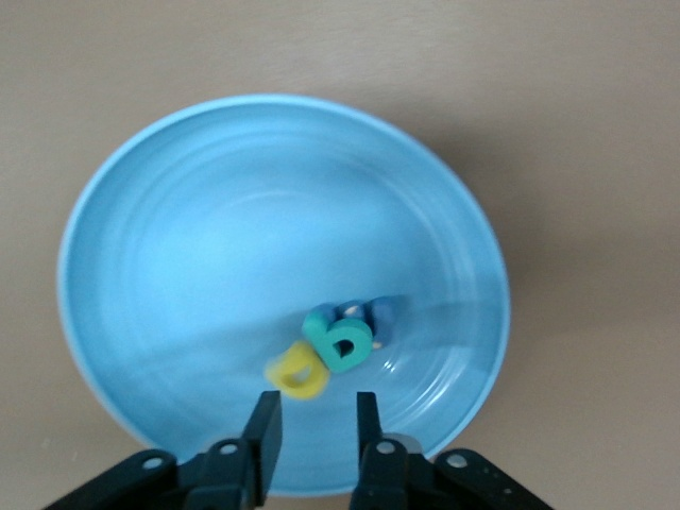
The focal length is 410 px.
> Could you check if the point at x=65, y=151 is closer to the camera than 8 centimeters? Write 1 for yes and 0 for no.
0
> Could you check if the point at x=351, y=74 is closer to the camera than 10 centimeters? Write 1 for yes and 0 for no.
0
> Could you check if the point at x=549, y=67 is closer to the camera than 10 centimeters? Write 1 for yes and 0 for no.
0
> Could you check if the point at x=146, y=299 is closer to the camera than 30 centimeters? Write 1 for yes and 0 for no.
1
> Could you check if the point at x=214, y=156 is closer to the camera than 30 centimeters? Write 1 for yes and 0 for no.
1
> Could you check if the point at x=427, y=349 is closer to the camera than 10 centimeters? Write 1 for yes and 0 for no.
0
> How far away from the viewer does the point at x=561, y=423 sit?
22.3 centimeters
